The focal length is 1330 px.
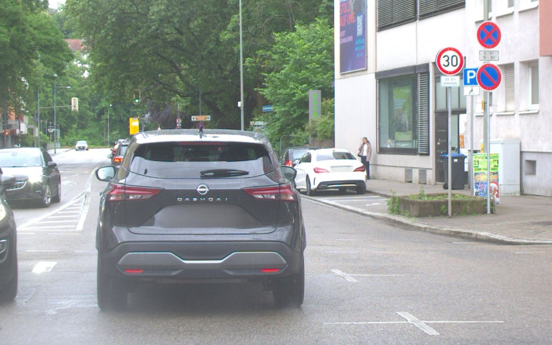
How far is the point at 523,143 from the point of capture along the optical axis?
36.1 m

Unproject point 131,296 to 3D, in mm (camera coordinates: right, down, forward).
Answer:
(-1196, 1022, 11072)

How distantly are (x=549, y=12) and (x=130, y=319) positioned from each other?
26.0 m

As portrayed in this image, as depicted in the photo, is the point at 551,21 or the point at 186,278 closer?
the point at 186,278

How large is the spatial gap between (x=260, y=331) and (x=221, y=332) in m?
0.31

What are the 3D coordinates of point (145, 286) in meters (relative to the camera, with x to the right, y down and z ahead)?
(-1.10, 0.95, 11.20)

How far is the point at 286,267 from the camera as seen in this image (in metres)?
10.8

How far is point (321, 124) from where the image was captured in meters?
61.0

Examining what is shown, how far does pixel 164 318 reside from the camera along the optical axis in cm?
1092

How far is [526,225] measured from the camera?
24941mm

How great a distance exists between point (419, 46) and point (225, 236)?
36.5 metres

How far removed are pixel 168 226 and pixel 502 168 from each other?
20843 mm

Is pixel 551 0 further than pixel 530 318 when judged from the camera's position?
Yes

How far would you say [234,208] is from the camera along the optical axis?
10.8 m

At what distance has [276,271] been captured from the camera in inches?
425

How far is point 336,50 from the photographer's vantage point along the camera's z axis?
67.7 meters

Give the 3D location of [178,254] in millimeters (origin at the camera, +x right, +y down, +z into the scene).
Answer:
(-783, 654, 10680)

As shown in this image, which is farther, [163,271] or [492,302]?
[492,302]

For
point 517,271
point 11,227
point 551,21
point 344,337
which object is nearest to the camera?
point 344,337

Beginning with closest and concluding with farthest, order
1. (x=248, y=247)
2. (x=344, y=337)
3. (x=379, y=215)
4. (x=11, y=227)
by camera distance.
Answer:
1. (x=344, y=337)
2. (x=248, y=247)
3. (x=11, y=227)
4. (x=379, y=215)

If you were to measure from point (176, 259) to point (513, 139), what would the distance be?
26.4 m

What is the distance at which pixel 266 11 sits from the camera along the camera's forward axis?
3033 inches

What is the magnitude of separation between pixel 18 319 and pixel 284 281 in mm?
2235
